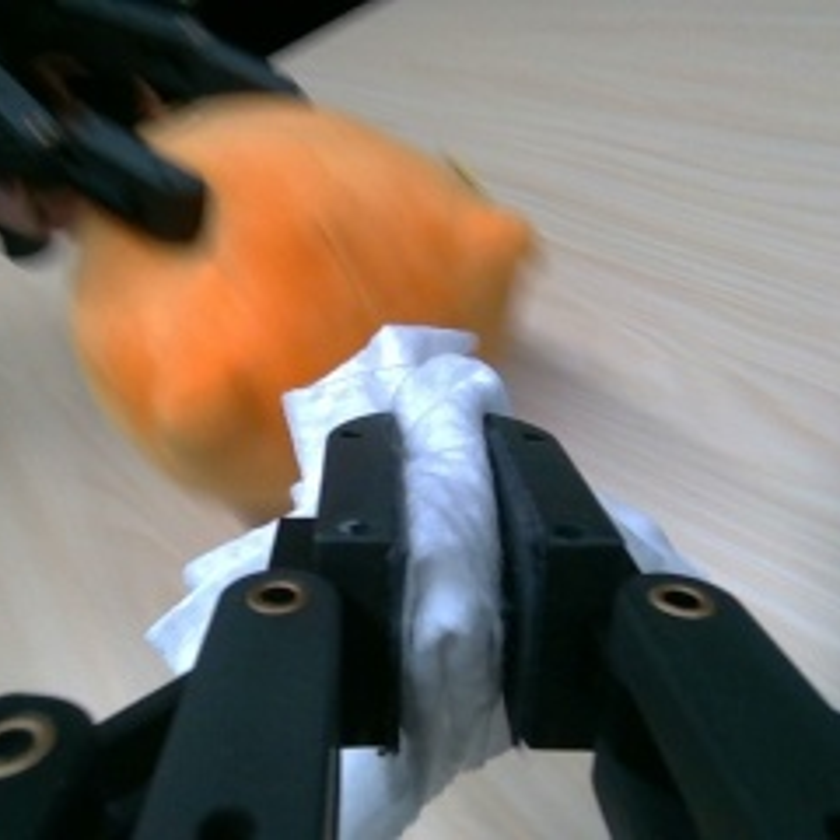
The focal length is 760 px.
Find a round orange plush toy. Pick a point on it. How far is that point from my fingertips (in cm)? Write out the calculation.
Where the fingertips would meet: pixel (420, 464), depth ≈ 11.2 cm
Round orange plush toy: pixel (351, 243), depth ≈ 18.4 cm
Ahead = object depth - fingertip depth = 18.4 - 11.2 = 7.2 cm
Right of the fingertips ≈ -1.1 cm
Down from the fingertips ≈ -4.9 cm
Straight-line distance = √(ahead² + right² + down²) = √(7.2² + (-1.1)² + (-4.9)²) = 8.8 cm
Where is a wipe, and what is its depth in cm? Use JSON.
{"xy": [414, 376], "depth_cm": 11.9}
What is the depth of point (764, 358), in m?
0.253
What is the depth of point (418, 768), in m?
0.078
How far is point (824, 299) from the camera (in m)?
0.264
